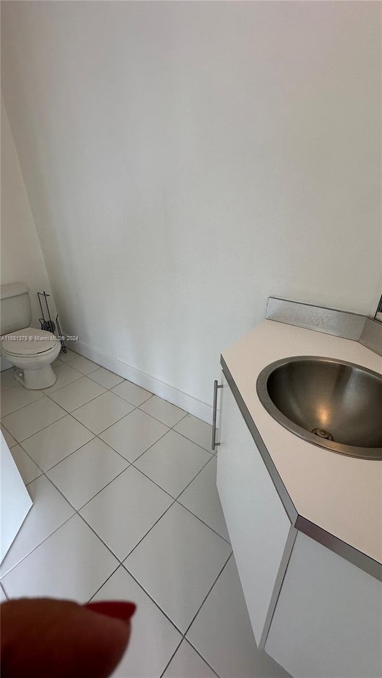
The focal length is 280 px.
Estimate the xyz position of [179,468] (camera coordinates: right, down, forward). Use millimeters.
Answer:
(-62, 733, 1565)

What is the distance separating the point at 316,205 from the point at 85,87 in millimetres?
1439

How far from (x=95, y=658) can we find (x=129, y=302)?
184cm

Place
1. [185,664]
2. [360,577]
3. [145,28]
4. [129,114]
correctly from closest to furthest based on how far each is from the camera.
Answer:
[360,577] < [185,664] < [145,28] < [129,114]

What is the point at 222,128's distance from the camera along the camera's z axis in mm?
1126

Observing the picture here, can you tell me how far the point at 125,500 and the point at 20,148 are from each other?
2602 millimetres

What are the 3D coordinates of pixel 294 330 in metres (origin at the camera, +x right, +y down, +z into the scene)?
(0.43, -0.03, 1.14)

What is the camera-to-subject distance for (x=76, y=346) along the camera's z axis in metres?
2.76

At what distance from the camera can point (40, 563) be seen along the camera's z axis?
1163 mm

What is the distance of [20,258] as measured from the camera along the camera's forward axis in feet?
7.94

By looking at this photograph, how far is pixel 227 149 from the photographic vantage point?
1.14 metres

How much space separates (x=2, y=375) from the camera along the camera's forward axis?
2473 mm

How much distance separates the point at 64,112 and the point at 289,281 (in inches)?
67.6

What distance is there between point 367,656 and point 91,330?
2.40 metres

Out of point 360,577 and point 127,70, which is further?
point 127,70

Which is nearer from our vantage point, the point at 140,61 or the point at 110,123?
the point at 140,61

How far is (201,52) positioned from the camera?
3.51 feet

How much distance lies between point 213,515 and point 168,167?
1.70m

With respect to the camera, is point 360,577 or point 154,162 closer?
point 360,577

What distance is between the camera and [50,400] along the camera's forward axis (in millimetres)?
2135

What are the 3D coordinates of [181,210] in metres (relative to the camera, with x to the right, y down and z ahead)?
(-0.05, -0.65, 1.39)

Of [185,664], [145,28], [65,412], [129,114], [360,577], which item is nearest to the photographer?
[360,577]

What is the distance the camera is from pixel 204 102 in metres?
1.13
